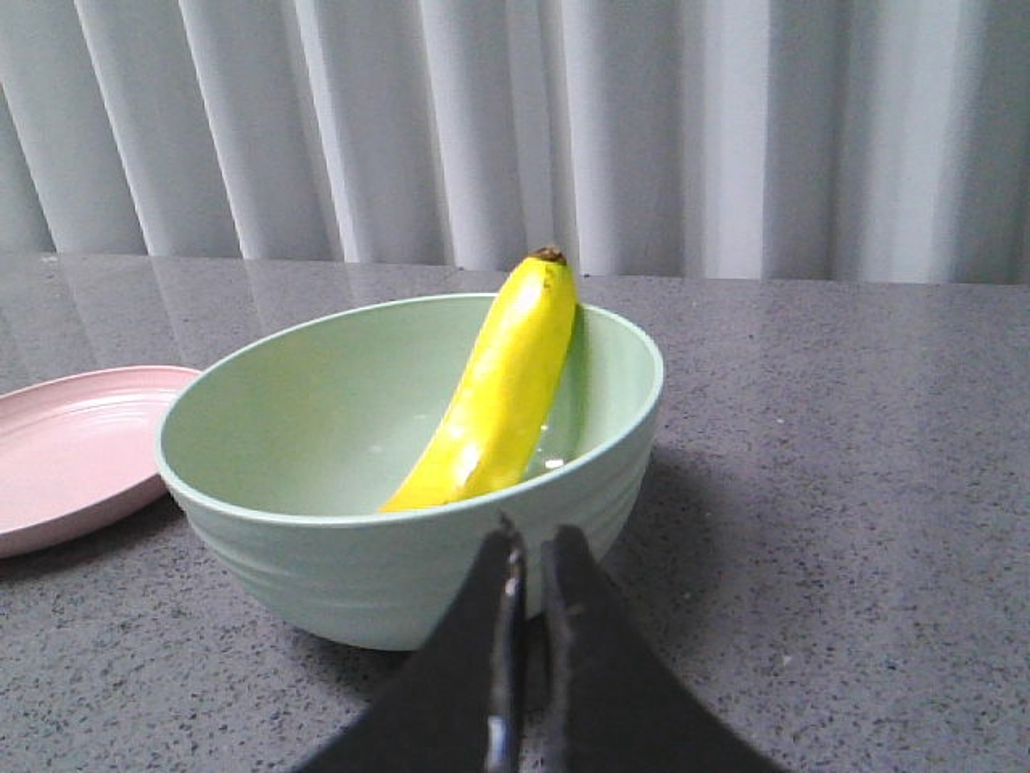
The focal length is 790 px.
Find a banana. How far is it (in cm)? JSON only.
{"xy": [480, 446], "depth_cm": 33.1}
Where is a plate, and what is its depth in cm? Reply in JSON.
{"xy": [76, 434], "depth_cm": 50.3}
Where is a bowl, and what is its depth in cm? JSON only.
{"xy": [287, 442], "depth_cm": 37.2}
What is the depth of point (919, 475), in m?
0.381
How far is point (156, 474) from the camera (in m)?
0.402
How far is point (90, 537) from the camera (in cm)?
40.2
